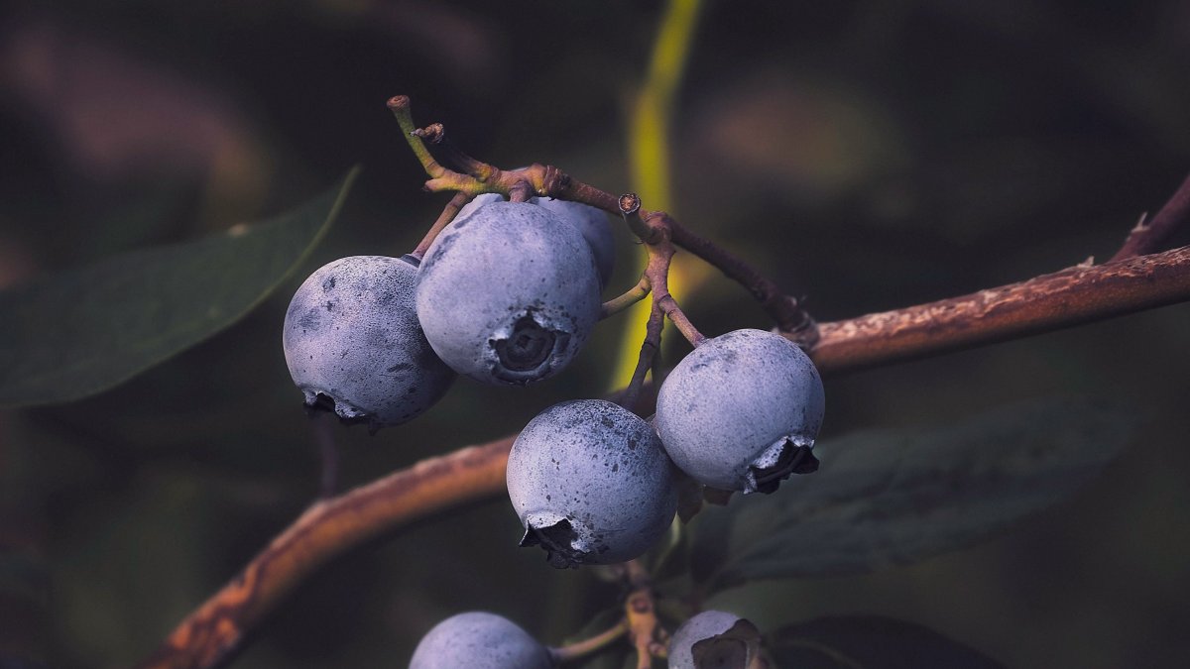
Prompt: Kindly provide the distance between the thin twig seen at column 754, row 285 and the cluster of blueberries seen at column 526, row 337.
Response: Around 2.5 cm.

Prompt: What's the z-distance of the thin twig seen at column 754, row 285 from the camera?
Response: Around 12.8 cm.

Prompt: What's the camera's distance to the green stem seen at column 589, row 644?
Response: Around 14.1 cm.

Prompt: How far does the green stem seen at column 589, row 644 sit from the blurred green leaf seen at column 908, row 492?
Response: Around 3.9 cm.

Prompt: the depth at the blueberry seen at column 508, row 293?
Response: Around 10.9 cm.

Prompt: The cluster of blueberries seen at column 526, row 337 or the blurred green leaf seen at column 908, row 492: which one is nearer the camera?
Response: The cluster of blueberries.

Prompt: Is the camera closer to point column 714, row 562 than to point column 197, row 481? (Y/N)
Response: Y.

Prompt: What's the distance to point column 522, row 268 from the camera position?
Response: Around 10.9 cm.

